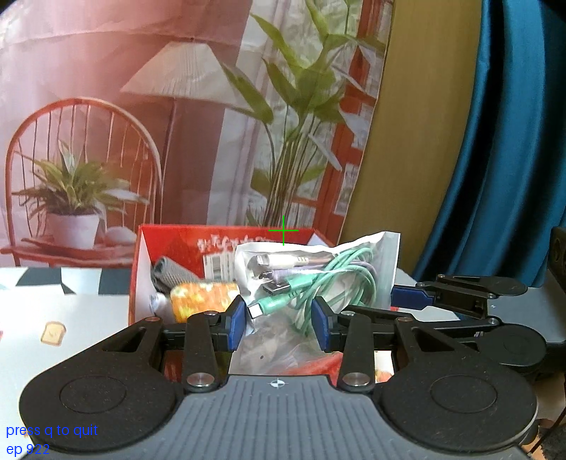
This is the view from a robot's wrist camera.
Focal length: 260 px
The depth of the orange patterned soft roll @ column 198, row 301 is 29.7 cm.
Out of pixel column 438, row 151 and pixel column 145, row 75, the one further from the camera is pixel column 438, row 151.
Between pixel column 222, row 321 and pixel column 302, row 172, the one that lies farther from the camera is pixel column 302, row 172.
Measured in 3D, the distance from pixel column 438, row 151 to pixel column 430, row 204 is 15.7 cm.
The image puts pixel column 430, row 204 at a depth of 68.3 cm.
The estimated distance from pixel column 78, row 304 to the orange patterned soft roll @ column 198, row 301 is 22.4 cm.
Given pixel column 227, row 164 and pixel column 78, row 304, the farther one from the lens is pixel column 227, row 164.
